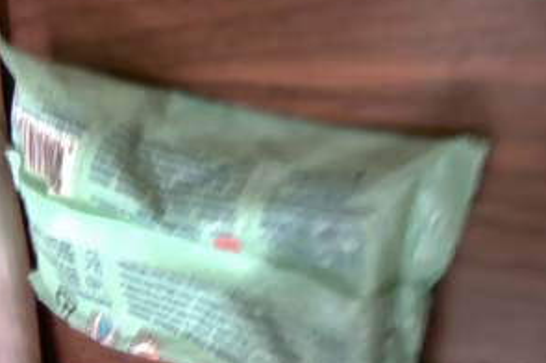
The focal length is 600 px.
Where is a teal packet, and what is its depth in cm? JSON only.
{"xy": [243, 230], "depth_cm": 13.4}
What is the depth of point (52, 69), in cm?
16.0
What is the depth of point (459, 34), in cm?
12.3
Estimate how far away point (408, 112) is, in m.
0.134
